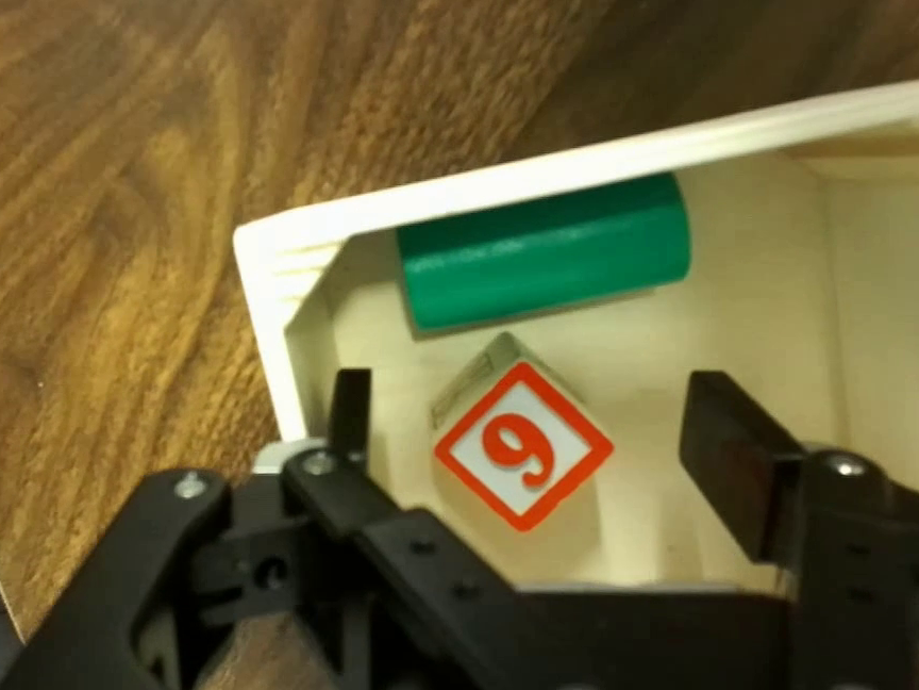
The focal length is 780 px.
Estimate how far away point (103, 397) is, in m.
0.206
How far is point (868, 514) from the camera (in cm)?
10.3
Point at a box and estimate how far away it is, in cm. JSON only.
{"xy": [852, 300], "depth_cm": 18.6}
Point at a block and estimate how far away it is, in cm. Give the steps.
Pixel: (521, 444)
Edge pixels: (467, 486), (564, 383)
Apparent size = √((564 - 467)² + (486 - 383)²) = 141 px
Physical size ≈ 3.2 cm
Distance from the camera = focal length × physical size / apparent size = 780 × 3.2 / 141 = 17.7 cm
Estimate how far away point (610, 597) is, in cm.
9.5
